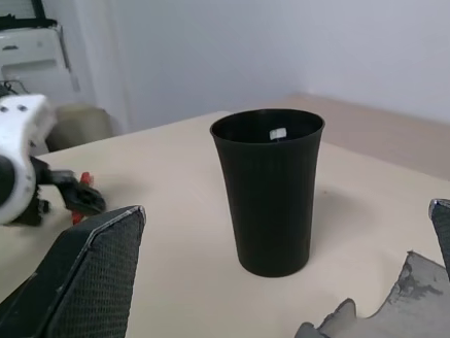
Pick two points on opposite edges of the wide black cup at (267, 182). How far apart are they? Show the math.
Real size ≈ 13.3 cm
Opposite edges: (267, 109), (267, 276)
Size in the image = 276 - 109 = 167 px
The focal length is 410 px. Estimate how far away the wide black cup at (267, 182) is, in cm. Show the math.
Distance from the camera = focal length · real size / size in the image = 410 · 13.3 / 167 = 32.7 cm
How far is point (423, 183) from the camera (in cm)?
44.6
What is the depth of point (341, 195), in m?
0.431
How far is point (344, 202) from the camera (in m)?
0.417
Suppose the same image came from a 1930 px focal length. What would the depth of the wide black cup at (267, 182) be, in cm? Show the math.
Distance from the camera = focal length · real size / size in the image = 1930 · 13.3 / 167 = 153.7 cm
